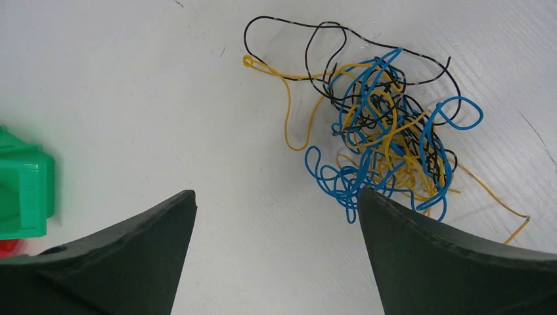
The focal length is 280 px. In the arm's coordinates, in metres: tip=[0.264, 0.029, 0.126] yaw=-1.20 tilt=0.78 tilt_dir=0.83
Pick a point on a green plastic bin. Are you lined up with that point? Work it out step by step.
Green plastic bin: at (25, 164)
Going straight down, the gripper lands at: (329, 157)
Error right in the image ≈ -0.390 m
Error up in the image ≈ -0.029 m
Image right, in the arm's axes = (cos(yaw), sin(yaw)) = (cos(-1.20), sin(-1.20)) = (0.362, -0.932)
Image up, in the arm's axes = (-sin(yaw), cos(yaw)) = (0.932, 0.362)
Move = error right · image right + error up · image up = -0.390 · (0.362, -0.932) + (-0.029) · (0.932, 0.362) = (-0.168, 0.353) m
Target = tip + move = (0.264, 0.029) + (-0.168, 0.353) = (0.096, 0.382) m
Length of the move = √((-0.168)² + 0.353²) = 0.391 m
Lined up (within 0.02 m)? 0.391 ≥ 0.02, so no
